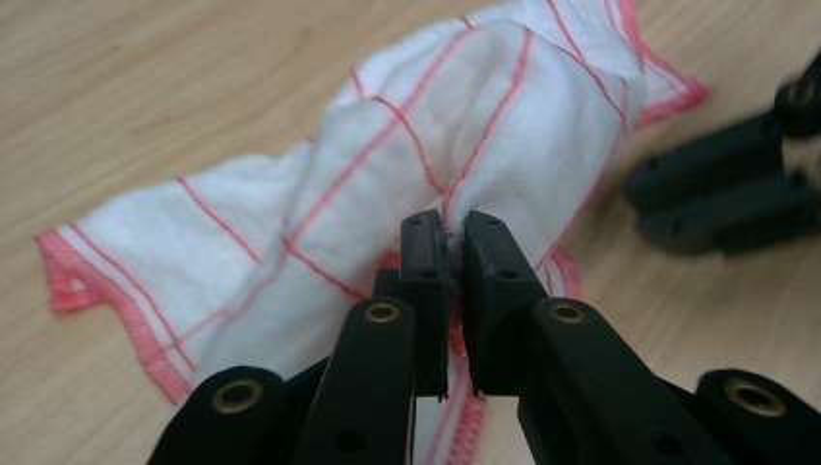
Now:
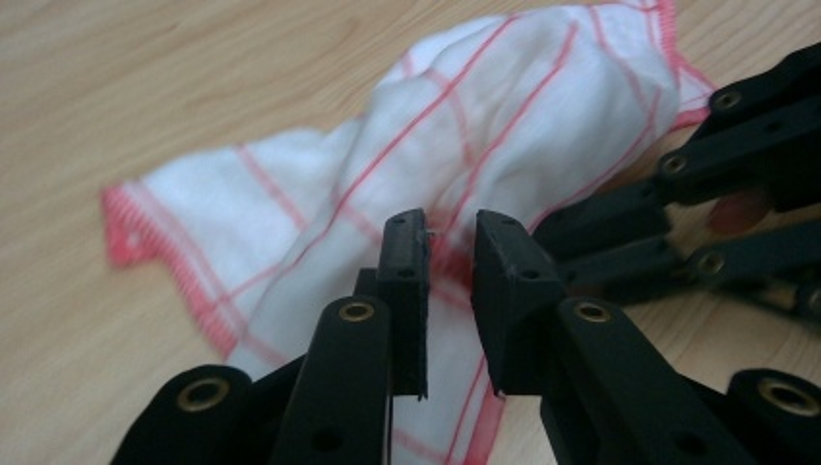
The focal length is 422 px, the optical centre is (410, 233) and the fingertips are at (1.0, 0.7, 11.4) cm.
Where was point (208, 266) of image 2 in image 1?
[157, 308]
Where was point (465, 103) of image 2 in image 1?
[421, 127]
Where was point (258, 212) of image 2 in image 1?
[207, 248]
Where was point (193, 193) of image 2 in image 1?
[137, 232]
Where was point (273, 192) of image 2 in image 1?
[222, 227]
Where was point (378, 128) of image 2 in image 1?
[328, 159]
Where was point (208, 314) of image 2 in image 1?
[159, 360]
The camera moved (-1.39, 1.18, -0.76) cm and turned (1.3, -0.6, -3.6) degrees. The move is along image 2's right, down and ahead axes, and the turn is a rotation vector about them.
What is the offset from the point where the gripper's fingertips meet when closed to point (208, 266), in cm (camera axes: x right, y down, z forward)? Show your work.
Same point in image 1: (157, 308)
Lens distortion: small
Corrected for the turn = (157, 308) rotated by (-1.3, 0.6, 3.6) degrees = (158, 302)
Parallax in x = 158 - 208 = -50 px
Pixels from centre = 158 - 410 = -252 px
Depth = (focal length × move right - pixels from centre × move ahead) / parallax = (422 × (-1.39) - (-252) × (-0.76)) / (-50) = (-586.58 - 191.52) / (-50) = -778.1 / (-50) = 15.6 cm
Right of the camera = (x - centre x) × depth / focal length = (208 - 410) × 15.6 / 422 = -7.5 cm
Down from the camera = (y - centre y) × depth / focal length = (266 - 233) × 15.6 / 422 = 1.2 cm
From the fingertips = (right, down, depth) - fingertips = (-7.5, 1.2, 15.6) - (1.0, 0.7, 11.4) = (-8.5, 0.5, 4.2) cm
Would the fingertips close on that exact spot? no
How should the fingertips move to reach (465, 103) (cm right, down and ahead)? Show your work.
Same point in image 1: (421, 127)
Lens distortion: small
Corrected for the turn = (421, 127) rotated by (-1.3, 0.6, 3.6) degrees = (432, 138)
Parallax in y = 138 - 103 = 35 px
Pixels from centre = 138 - 233 = -95 px
Depth = (focal length × move down - pixels from centre × move ahead) / parallax = (422 × 1.18 - (-95) × (-0.76)) / 35 = (497.96 - 72.2) / 35 = 425.76 / 35 = 12.2 cm
Right of the camera = (x - centre x) × depth / focal length = (465 - 410) × 12.2 / 422 = 1.6 cm
Down from the camera = (y - centre y) × depth / focal length = (103 - 233) × 12.2 / 422 = -3.8 cm
From the fingertips = (right, down, depth) - fingertips = (1.6, -3.8, 12.2) - (1.0, 0.7, 11.4) = (0.6, -4.5, 0.8) cm
Would the fingertips close on that exact spot? no
